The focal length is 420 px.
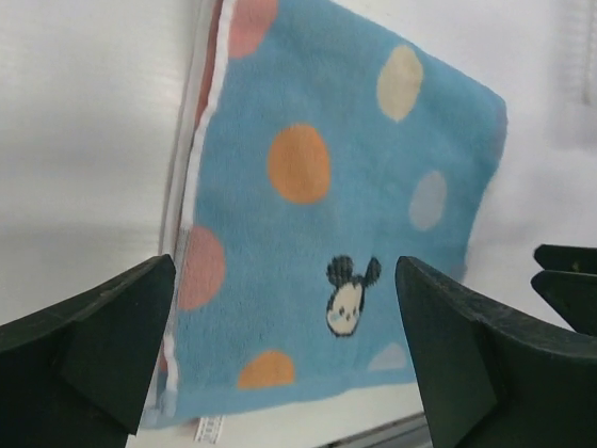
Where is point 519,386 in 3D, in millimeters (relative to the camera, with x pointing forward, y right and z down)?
(67, 36, 26)

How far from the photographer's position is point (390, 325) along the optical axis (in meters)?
0.33

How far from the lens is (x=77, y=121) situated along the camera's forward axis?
182 mm

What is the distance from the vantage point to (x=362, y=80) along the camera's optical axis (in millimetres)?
259

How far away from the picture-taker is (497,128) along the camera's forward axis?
34.7 centimetres

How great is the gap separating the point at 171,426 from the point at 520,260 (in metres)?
0.36

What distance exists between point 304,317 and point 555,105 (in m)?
0.32

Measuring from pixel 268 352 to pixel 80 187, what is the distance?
14.7 cm

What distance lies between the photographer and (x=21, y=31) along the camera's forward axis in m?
0.17

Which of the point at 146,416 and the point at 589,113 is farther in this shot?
the point at 589,113

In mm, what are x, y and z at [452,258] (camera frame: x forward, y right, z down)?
(353, 131, 29)

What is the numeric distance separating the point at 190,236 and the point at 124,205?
0.120ft

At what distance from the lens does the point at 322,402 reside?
0.30 metres

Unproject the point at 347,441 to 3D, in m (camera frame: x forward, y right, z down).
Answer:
(0.327, 0.038, 0.170)

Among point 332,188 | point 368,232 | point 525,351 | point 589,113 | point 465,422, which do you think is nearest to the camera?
point 525,351

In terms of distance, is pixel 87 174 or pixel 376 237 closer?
pixel 87 174

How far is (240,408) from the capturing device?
0.854ft

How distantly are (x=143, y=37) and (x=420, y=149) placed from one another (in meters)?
0.20

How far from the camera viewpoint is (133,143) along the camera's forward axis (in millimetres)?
197

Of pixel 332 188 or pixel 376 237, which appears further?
pixel 376 237

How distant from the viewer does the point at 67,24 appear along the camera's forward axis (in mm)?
172

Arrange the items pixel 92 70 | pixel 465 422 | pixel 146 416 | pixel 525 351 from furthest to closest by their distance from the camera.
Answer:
pixel 146 416 > pixel 92 70 > pixel 465 422 > pixel 525 351

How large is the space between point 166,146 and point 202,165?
0.77 inches
